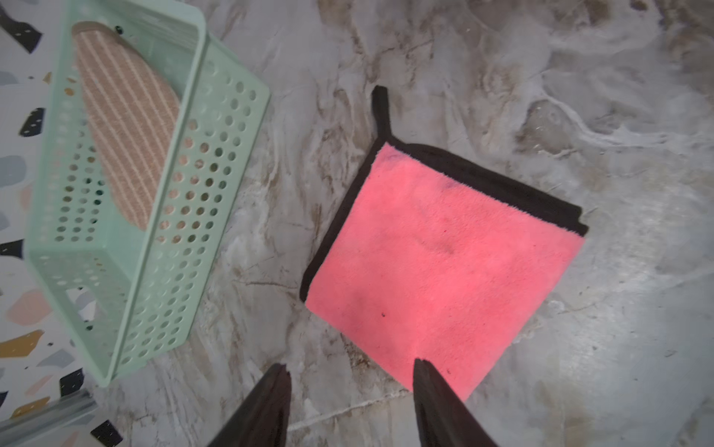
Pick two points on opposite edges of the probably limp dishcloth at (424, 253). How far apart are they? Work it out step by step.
True span ≈ 15.9 cm
Edge pixels: (365, 352), (478, 166)
Span in pixels = √((478 − 365)² + (352 − 166)²) = 218 px
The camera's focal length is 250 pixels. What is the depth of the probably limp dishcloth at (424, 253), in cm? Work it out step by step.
Distance from the camera = focal length × true span / span in pixels = 250 × 15.9 / 218 = 18.2 cm
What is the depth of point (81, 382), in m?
0.46
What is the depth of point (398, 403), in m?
0.20
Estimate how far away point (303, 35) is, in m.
0.24
